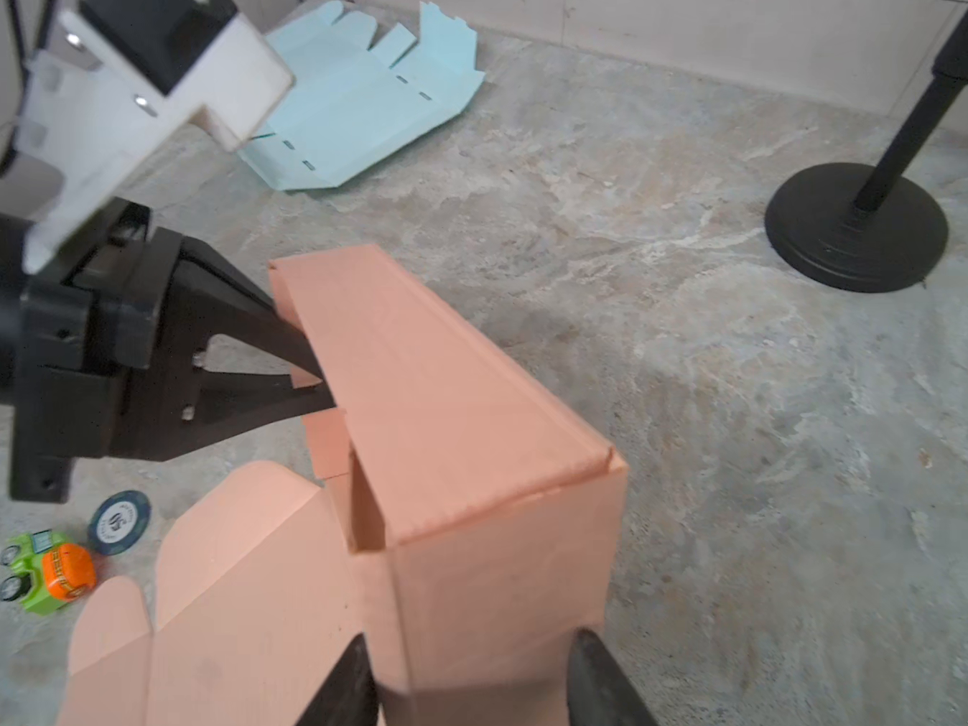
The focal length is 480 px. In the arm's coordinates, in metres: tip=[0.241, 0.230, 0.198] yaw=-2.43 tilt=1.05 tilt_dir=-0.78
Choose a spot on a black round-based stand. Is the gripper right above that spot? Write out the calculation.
Black round-based stand: at (860, 250)
Spot straight below the gripper: (458, 661)
Offset right in the image ≈ 0.264 m
Offset up in the image ≈ 0.248 m
Image right, in the arm's axes = (cos(yaw), sin(yaw)) = (cos(-2.43), sin(-2.43)) = (-0.757, -0.653)
Image up, in the arm's axes = (-sin(yaw), cos(yaw)) = (0.653, -0.757)
Move = offset right × image right + offset up × image up = 0.264 × (-0.757, -0.653) + 0.248 × (0.653, -0.757) = (-0.038, -0.360) m
New position = tip + move = (0.241, 0.230) + (-0.038, -0.360) = (0.203, -0.130) m
Distance to move = √((-0.038)² + (-0.360)²) = 0.362 m
Lined up (within 0.02 m)? 0.362 ≥ 0.02, so no
